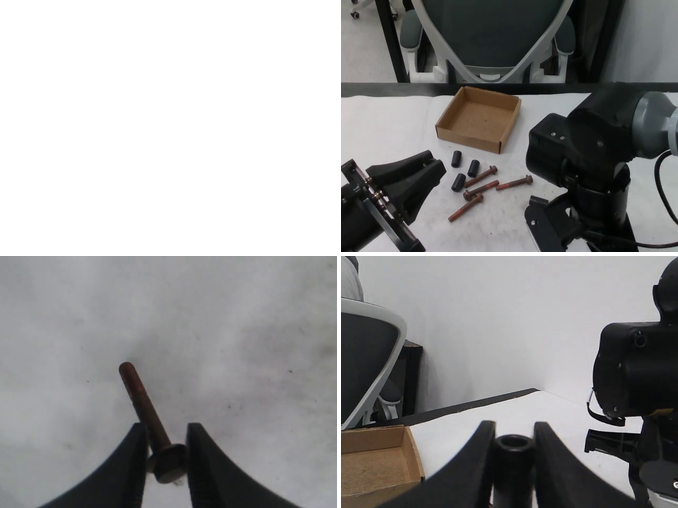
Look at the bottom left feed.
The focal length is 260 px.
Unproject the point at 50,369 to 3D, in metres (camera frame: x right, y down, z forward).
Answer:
(-0.086, -0.009, 0.189)

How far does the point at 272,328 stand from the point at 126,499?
5.41 inches

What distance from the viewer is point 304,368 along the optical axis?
17.6cm

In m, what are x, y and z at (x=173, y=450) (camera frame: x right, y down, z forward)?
(0.002, 0.030, 0.113)

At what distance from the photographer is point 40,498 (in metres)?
0.288

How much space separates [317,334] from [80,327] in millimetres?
152

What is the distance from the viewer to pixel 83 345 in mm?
177

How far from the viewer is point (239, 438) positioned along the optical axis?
21.9 centimetres

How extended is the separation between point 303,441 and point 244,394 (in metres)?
0.072

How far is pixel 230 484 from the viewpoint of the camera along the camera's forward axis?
0.072 m

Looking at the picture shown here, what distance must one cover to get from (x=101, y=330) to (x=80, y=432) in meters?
0.101

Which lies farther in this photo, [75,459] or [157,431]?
[75,459]

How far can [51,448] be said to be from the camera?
239 mm

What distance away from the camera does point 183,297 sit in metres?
0.154

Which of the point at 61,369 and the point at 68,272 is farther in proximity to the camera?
the point at 61,369

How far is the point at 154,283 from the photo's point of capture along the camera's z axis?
0.493ft

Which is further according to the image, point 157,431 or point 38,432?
point 38,432

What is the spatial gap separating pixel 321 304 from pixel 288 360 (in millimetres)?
40

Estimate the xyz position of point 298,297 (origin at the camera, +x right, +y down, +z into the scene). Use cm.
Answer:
(7.6, -4.9, 15.0)

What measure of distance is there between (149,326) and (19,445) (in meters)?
0.171

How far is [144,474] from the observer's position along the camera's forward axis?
106 mm

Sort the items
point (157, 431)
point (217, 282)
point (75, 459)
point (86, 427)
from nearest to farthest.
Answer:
point (157, 431) → point (217, 282) → point (86, 427) → point (75, 459)

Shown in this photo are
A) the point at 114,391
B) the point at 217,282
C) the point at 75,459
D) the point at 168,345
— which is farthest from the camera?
the point at 75,459
